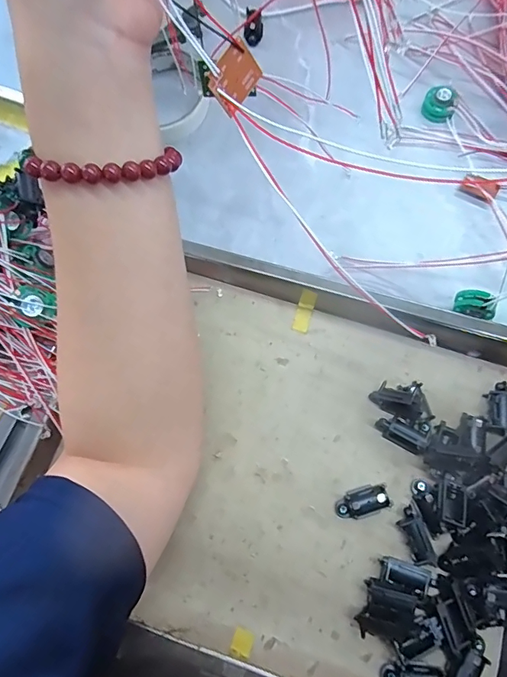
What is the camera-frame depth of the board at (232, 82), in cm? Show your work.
Opposite edges: (238, 38), (230, 117)
Real size across the view ≈ 3.4 cm
Size in the image = √((238 − 230)² + (117 − 38)²) = 79 px
Focal length ≈ 450 px
Distance from the camera = focal length × real size / size in the image = 450 × 3.4 / 79 = 19.4 cm
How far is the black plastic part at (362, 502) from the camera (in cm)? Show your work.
Opposite edges: (335, 512), (387, 493)
Real size across the view ≈ 3.7 cm
Size in the image = √((387 − 335)² + (512 − 493)²) = 55 px
Distance from the camera = focal length × real size / size in the image = 450 × 3.7 / 55 = 30.3 cm
